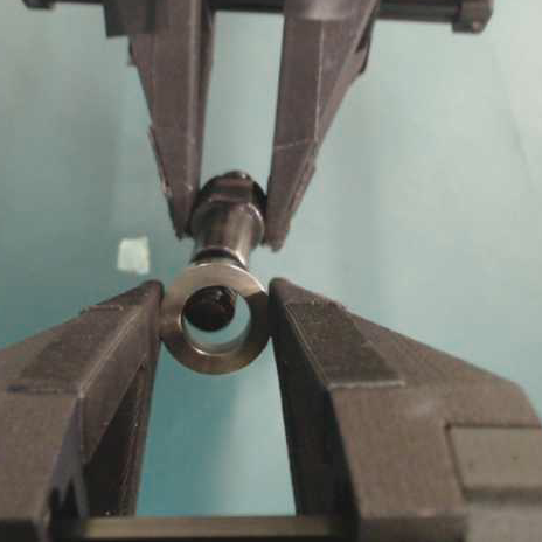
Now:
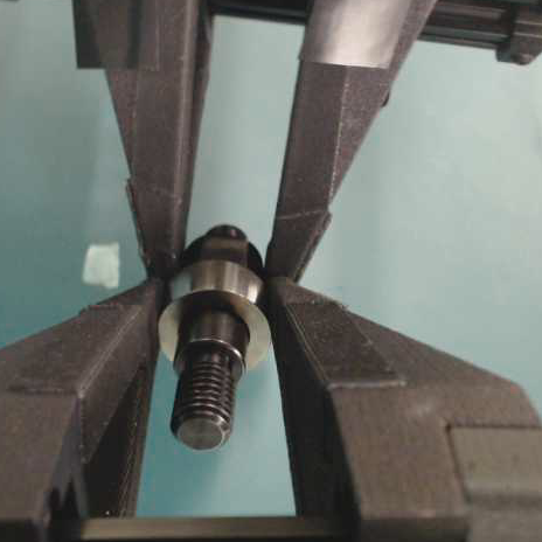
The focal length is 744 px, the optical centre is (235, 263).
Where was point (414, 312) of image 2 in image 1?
[411, 289]
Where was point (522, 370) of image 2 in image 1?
[516, 337]
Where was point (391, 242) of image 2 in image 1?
[387, 230]
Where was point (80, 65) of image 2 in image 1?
[108, 35]
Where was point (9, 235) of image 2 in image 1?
[45, 231]
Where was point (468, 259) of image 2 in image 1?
[459, 243]
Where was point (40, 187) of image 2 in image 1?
[69, 192]
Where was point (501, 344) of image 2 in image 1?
[494, 314]
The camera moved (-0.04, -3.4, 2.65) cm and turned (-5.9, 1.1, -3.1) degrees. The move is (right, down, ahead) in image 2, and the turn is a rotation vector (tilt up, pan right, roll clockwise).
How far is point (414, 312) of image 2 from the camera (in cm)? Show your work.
Match in image 1: (411, 289)
Lens distortion: small
Without the rotation = (411, 289) rotated by (5.9, -1.1, 3.1) degrees = (397, 221)
Shift in y = 221 − 312 = -91 px
Pixels from centre = 221 − 263 = -42 px
Depth = (focal length × move down − pixels from centre × move ahead) / shift = (744 × (-3.4) − (-42) × 2.65) / (-91) = (-2529.6 − (-111.3)) / (-91) = -2418.3 / (-91) = 26.6 cm
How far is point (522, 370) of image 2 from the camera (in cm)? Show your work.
Match in image 1: (516, 337)
Lens distortion: small
Without the rotation = (516, 337) rotated by (5.9, -1.1, 3.1) degrees = (496, 274)
Shift in y = 274 − 370 = -96 px
Pixels from centre = 274 − 263 = 11 px
Depth = (focal length × move down − pixels from centre × move ahead) / shift = (744 × (-3.4) − 11 × 2.65) / (-96) = (-2529.6 − 29.15) / (-96) = -2558.75 / (-96) = 26.7 cm
